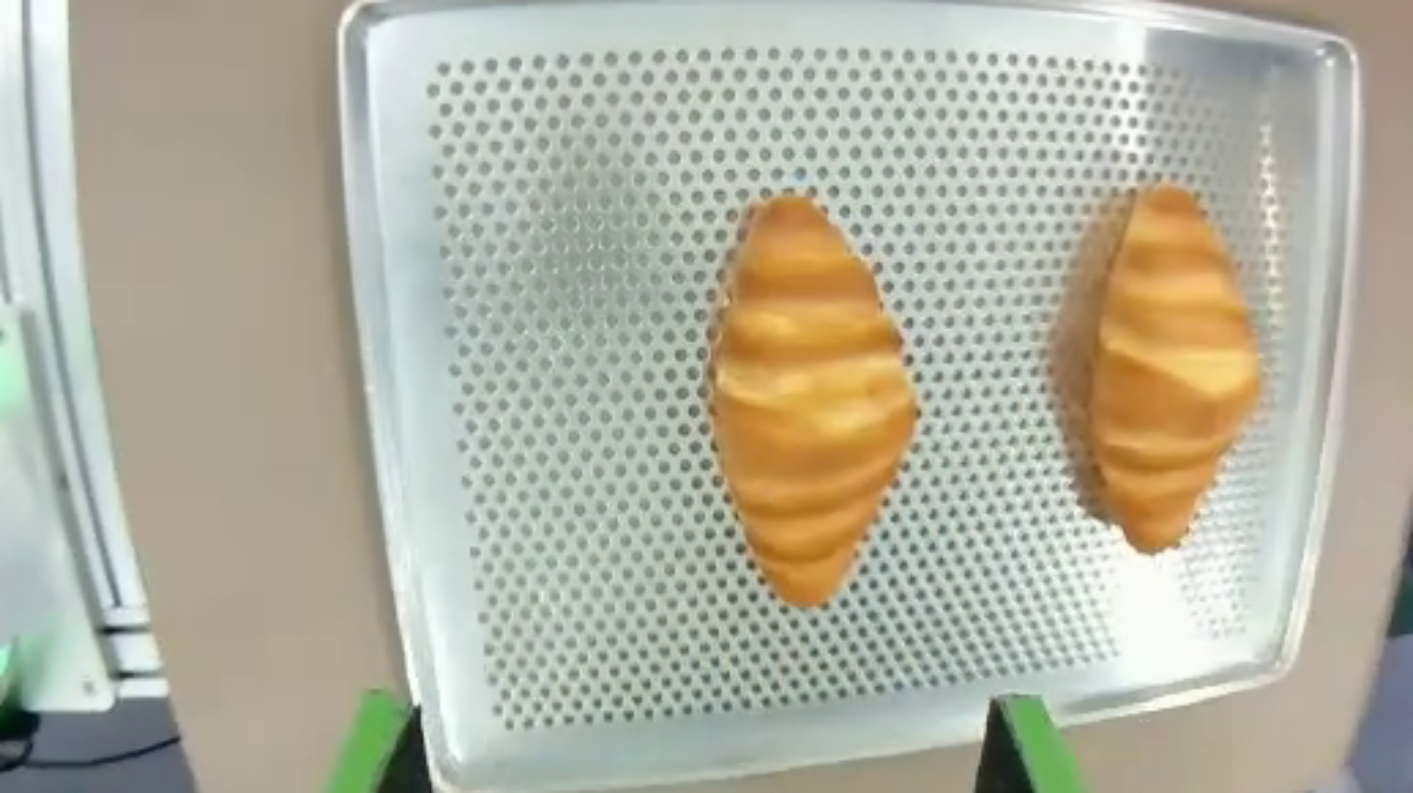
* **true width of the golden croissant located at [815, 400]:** 0.065 metres
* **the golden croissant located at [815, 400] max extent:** 0.131 metres
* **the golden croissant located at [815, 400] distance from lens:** 0.314 metres
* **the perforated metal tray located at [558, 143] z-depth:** 0.325 metres
